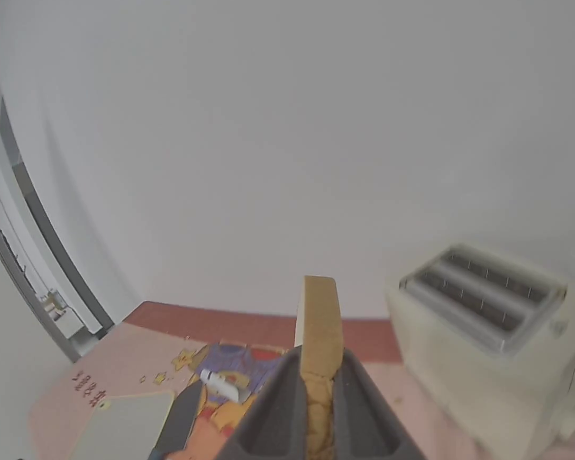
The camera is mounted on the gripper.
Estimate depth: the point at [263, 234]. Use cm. 50.7 centimetres.
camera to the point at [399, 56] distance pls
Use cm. 25.9 centimetres.
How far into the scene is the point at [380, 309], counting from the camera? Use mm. 465 millimetres.
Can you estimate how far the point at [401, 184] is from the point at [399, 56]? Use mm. 160 millimetres.
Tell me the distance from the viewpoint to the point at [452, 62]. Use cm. 23.4 centimetres.
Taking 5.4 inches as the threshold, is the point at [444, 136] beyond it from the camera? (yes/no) Yes.
